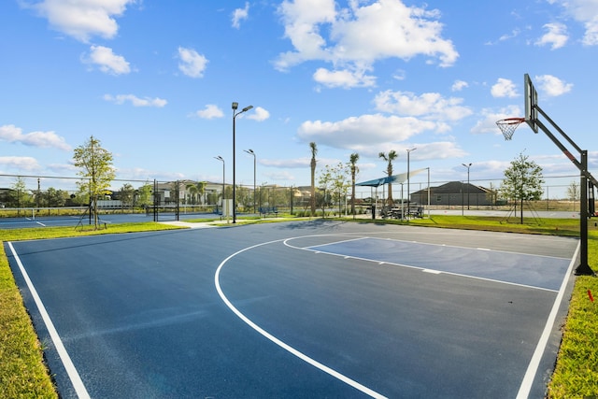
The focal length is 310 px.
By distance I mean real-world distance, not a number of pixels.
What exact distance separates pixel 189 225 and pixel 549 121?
19614 mm

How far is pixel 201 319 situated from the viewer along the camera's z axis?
5207 mm

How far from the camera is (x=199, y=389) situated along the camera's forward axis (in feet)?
10.9

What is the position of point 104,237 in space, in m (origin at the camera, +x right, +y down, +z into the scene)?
(-9.59, 1.89, 15.18)

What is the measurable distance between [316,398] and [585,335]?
4152mm

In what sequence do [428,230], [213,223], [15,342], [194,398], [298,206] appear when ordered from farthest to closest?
[298,206]
[213,223]
[428,230]
[15,342]
[194,398]

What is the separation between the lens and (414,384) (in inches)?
132

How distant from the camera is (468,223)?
22.5 meters

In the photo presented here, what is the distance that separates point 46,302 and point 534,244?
1668 cm

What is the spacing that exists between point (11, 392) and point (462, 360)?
508 cm

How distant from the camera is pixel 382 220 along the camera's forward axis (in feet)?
82.2

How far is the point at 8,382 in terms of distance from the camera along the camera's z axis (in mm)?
3330

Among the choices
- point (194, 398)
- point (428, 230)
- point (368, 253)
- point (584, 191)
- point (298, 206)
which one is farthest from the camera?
point (298, 206)

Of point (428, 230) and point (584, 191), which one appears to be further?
point (428, 230)

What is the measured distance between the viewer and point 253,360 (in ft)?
12.7

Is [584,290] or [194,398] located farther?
[584,290]

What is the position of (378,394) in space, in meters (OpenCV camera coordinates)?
(0.82, 2.01, 3.17)

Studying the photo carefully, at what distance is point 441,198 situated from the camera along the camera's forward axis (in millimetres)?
65562

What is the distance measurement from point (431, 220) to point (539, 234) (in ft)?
30.1

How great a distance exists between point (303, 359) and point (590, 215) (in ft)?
30.8

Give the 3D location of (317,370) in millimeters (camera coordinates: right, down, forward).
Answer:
(215, 2015, 3633)

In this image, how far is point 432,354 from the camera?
4016 millimetres

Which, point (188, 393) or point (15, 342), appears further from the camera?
point (15, 342)
